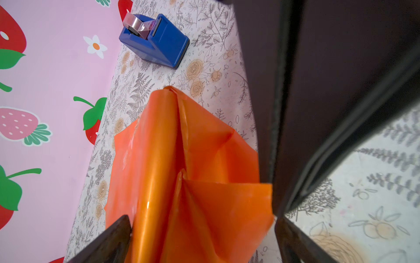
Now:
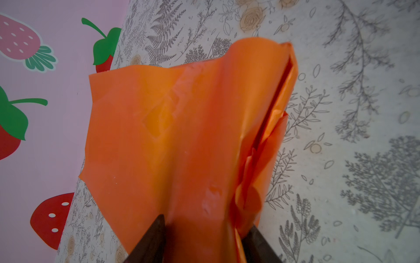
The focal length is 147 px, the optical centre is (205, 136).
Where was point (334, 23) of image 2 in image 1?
[241, 90]
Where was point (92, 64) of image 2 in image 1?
[82, 129]
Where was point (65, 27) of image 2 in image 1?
[60, 106]
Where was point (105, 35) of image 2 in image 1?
[93, 105]
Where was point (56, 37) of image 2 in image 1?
[52, 115]
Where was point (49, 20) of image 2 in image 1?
[46, 103]
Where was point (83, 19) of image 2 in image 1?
[74, 97]
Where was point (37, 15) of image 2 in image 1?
[37, 102]
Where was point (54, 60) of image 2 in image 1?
[49, 134]
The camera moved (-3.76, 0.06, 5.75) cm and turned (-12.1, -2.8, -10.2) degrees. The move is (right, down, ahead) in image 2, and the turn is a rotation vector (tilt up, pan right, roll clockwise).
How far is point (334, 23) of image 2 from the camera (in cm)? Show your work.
Same point in image 1: (241, 90)
Lens distortion: small, but non-square pixels can throw off triangulation
Depth by eye ≈ 12.4 cm
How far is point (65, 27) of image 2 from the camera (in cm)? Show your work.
Same point in image 1: (60, 106)
Lens distortion: small, but non-square pixels can throw off triangulation
Depth by eye ≈ 32.4 cm
